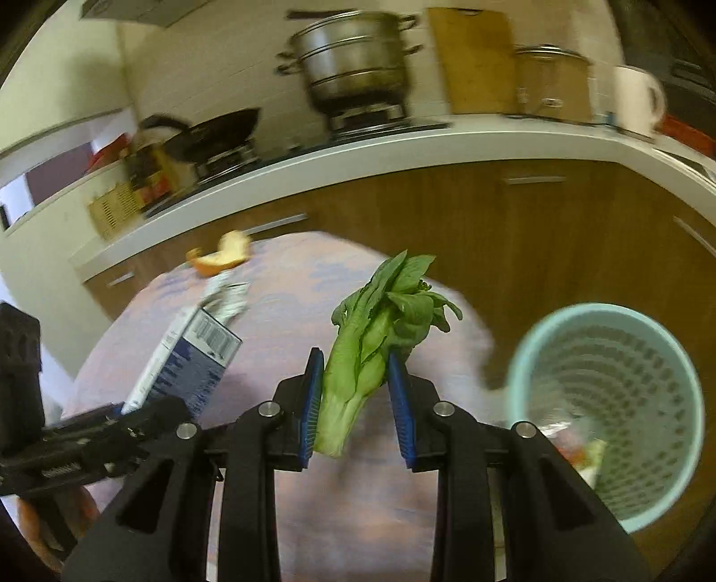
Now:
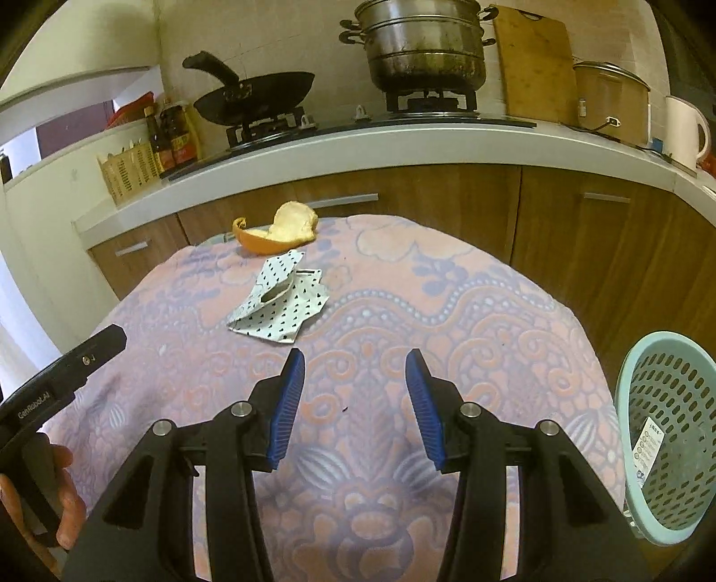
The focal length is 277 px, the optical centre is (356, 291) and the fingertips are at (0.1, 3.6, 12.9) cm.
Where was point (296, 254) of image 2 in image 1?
[228, 273]
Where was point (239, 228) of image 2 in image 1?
[195, 256]
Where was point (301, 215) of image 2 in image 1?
[239, 241]
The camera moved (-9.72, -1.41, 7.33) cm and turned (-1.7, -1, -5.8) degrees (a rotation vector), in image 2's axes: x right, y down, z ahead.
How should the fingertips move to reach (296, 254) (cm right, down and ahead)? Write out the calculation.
Match in image 1: (228, 273)
Lens distortion: too large to triangulate
Depth ≈ 24.4 cm
Right of the camera ≈ -5.4 cm
Down from the camera ≈ -3.4 cm
From the fingertips = (right, down, depth) - fingertips = (-5.4, -3.4, 24.4) - (0.1, 3.6, 12.9) = (-5.5, -7.0, 11.5) cm
Would closing now pinch that exact spot? no
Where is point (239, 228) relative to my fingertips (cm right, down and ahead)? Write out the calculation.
Match in image 1: (195, 256)
Lens distortion: too large to triangulate
Depth ≈ 29.7 cm
Right of the camera ≈ -13.7 cm
Down from the camera ≈ -7.5 cm
From the fingertips = (right, down, depth) - fingertips = (-13.7, -7.5, 29.7) - (0.1, 3.6, 12.9) = (-13.8, -11.1, 16.8) cm
Would closing now pinch that exact spot? no
